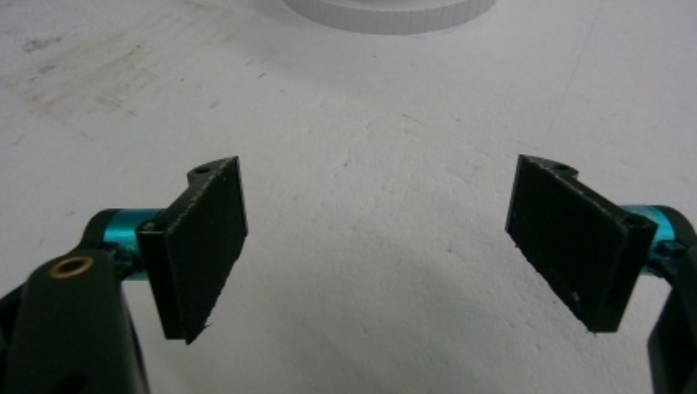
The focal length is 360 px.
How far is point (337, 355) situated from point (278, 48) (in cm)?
17.4

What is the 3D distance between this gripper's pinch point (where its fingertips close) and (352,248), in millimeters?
28

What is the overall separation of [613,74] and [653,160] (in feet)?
0.206

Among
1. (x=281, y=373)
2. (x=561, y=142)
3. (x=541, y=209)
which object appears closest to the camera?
(x=541, y=209)

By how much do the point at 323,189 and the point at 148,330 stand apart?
81 millimetres

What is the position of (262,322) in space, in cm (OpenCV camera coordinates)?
(-2.9, 4.3, 12.1)

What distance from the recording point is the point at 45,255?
13.6cm

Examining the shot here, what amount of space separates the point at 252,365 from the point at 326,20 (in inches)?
7.86

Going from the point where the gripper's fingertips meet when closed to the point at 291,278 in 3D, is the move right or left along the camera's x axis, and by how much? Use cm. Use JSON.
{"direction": "left", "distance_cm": 2.9}

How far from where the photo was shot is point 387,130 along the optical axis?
172 mm

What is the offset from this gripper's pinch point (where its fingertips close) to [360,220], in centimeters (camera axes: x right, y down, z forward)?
(-0.4, 0.3, 3.1)

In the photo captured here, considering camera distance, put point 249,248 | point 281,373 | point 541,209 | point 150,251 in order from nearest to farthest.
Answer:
point 150,251 → point 541,209 → point 281,373 → point 249,248

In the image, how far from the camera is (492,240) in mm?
137

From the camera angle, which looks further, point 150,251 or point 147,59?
point 147,59

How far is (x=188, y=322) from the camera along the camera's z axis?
0.245ft

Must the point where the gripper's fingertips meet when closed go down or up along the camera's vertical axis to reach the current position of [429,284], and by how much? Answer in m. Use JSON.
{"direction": "down", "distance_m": 0.025}

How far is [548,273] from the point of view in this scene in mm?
90

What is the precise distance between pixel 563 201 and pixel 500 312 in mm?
54

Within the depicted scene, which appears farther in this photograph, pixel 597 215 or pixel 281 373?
pixel 281 373

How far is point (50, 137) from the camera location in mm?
173

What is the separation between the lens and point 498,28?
0.223 metres

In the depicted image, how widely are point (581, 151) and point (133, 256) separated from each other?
17.9 centimetres

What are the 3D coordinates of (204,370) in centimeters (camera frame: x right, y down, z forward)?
(-4.5, 5.5, 11.2)

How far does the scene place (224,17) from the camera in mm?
234

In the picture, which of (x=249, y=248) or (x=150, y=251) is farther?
(x=249, y=248)

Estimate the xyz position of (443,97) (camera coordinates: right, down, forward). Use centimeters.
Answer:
(4.9, -5.1, 18.6)

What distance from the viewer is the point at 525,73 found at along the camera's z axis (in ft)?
0.646
